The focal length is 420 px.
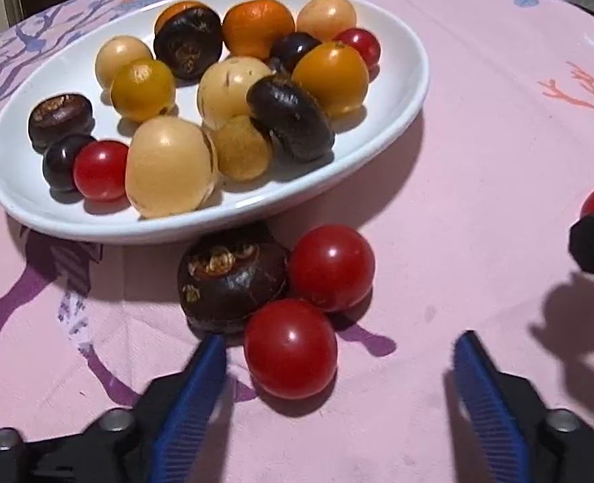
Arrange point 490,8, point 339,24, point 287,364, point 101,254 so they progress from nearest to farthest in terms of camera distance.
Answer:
1. point 287,364
2. point 101,254
3. point 339,24
4. point 490,8

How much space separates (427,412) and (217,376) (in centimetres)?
6.7

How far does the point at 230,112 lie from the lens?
18.3 cm

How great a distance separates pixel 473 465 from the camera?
0.351ft

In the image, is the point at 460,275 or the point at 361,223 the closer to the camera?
the point at 460,275

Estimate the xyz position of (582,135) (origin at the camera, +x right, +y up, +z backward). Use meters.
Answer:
(0.166, 0.063, -0.196)

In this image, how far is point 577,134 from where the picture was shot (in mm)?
197

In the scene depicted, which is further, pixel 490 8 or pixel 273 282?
pixel 490 8

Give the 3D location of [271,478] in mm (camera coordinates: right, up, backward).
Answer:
(-9, -73, -113)

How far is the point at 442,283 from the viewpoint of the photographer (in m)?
0.151

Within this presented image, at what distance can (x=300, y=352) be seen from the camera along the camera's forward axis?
4.56 inches

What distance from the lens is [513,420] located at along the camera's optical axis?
0.072m

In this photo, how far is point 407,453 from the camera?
0.113 meters

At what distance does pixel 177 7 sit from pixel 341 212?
0.186m

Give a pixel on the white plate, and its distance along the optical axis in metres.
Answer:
(399, 115), 0.163 metres

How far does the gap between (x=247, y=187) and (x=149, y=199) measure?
4.8 cm

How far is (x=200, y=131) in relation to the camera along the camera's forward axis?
15.2 centimetres
